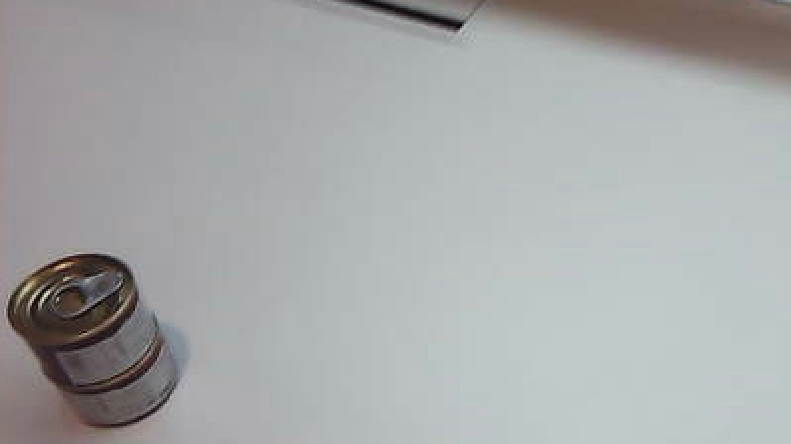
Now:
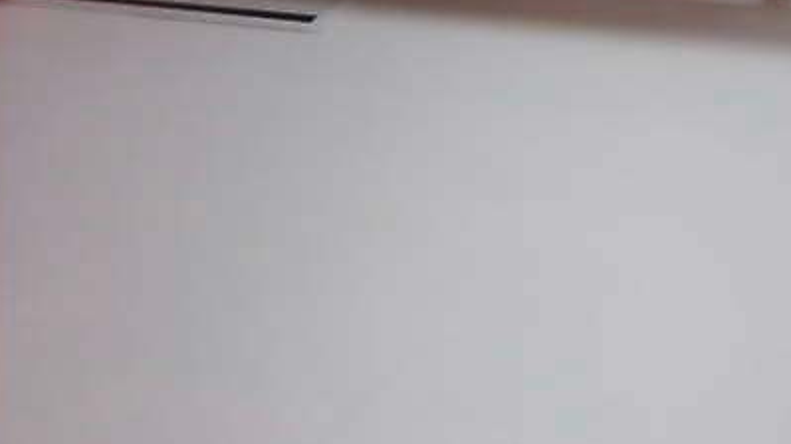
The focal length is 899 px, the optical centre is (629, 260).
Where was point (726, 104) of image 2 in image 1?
out of view
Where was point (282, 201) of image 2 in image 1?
[437, 248]
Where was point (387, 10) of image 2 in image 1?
[525, 18]
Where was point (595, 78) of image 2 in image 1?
[704, 127]
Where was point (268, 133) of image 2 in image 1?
[424, 167]
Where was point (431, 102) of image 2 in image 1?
[559, 142]
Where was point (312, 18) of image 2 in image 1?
[459, 26]
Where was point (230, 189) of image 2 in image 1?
[396, 229]
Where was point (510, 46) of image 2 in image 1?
[632, 77]
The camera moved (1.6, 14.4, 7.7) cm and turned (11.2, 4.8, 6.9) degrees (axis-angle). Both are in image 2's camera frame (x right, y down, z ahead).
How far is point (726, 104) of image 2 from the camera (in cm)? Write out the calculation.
Match in image 1: out of view, so can't triangulate
Depth ≈ 54.5 cm
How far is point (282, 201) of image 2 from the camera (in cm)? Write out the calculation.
Match in image 1: (437, 248)
Lens distortion: small
Without the rotation = (437, 248) rotated by (-11.2, -4.8, -6.9) degrees = (363, 456)
Disparity in y = 456 − 201 = 255 px
Pixels from centre = 456 − 260 = 196 px
Depth = (focal length × move down − pixels from centre × move ahead) ÷ disparity = (899 × 14.4 − 196 × 7.7) ÷ 255 = (12945.6 − 1509.2) ÷ 255 = 11436.4 ÷ 255 = 44.8 cm
